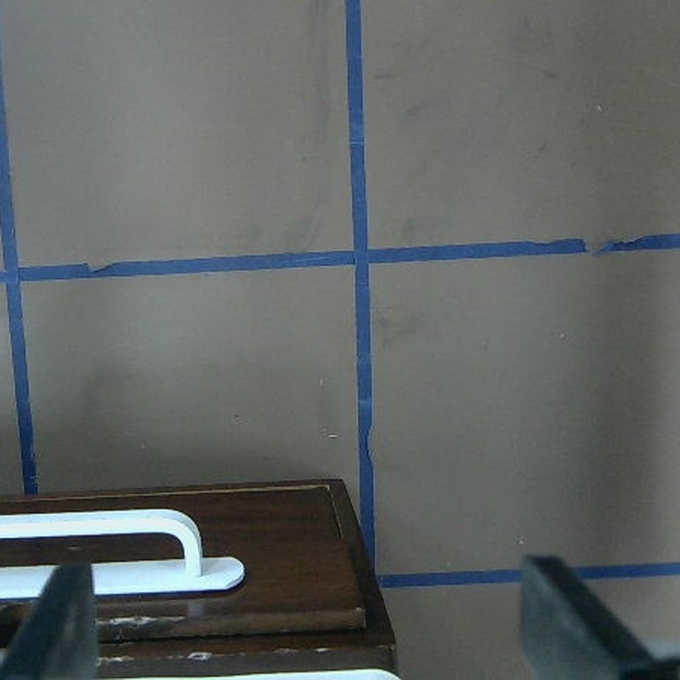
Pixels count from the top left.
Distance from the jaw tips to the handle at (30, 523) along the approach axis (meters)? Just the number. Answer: 0.173
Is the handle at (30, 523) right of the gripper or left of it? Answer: left
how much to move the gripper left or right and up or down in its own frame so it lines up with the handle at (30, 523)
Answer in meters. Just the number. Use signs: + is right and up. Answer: (-0.119, -0.057)
